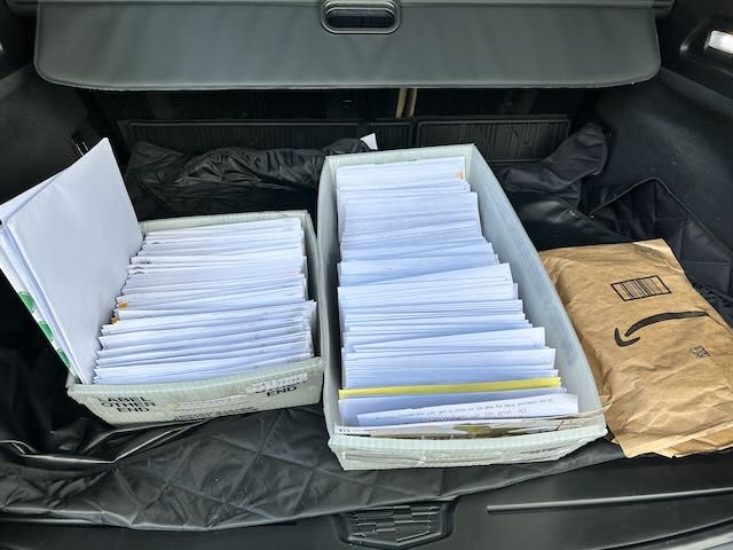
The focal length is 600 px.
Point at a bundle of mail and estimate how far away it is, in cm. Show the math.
Pixel: (434, 313)
Opposite edges: (370, 166), (487, 434)
Apparent span = √((487 − 370)² + (434 − 166)²) = 292 px
Actual span ≈ 38.5 cm
Depth = focal length × actual span ÷ apparent span = 600 × 38.5 ÷ 292 = 79.1 cm
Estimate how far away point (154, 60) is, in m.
0.882
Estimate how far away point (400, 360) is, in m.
0.757
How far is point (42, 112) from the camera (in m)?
0.934
